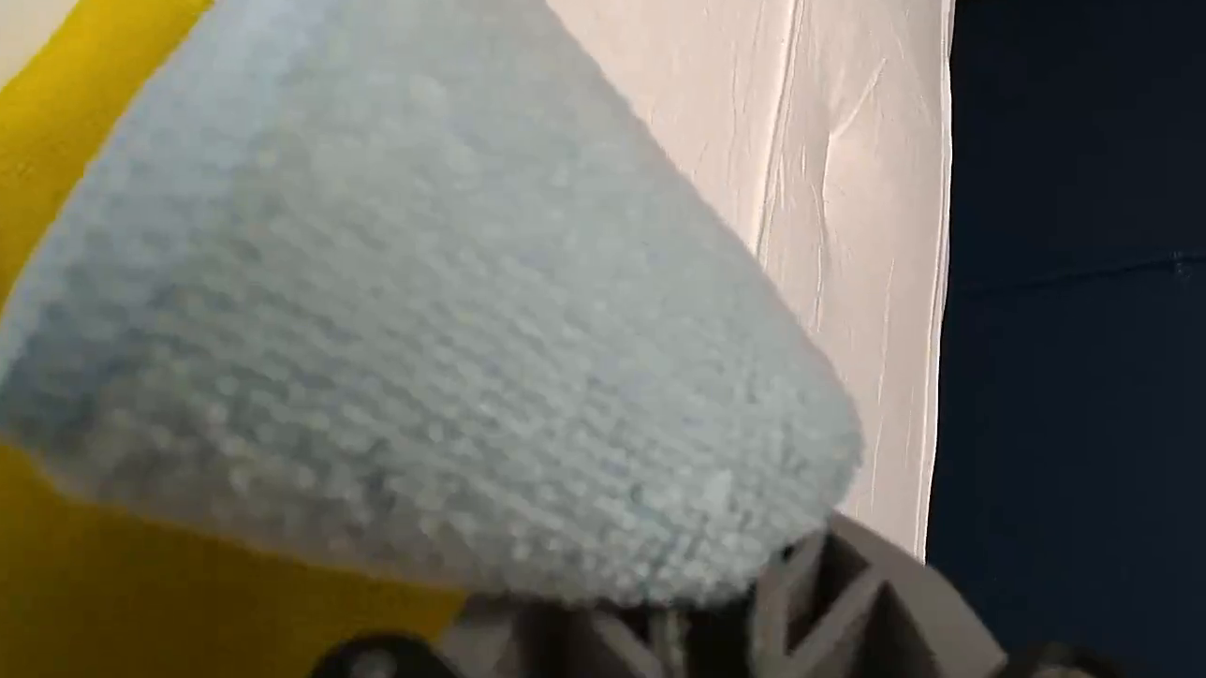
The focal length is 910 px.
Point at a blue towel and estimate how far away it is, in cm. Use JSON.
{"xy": [410, 258], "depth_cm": 7.7}
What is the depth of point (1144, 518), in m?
1.110
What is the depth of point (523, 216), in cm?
8.5
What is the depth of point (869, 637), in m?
0.092
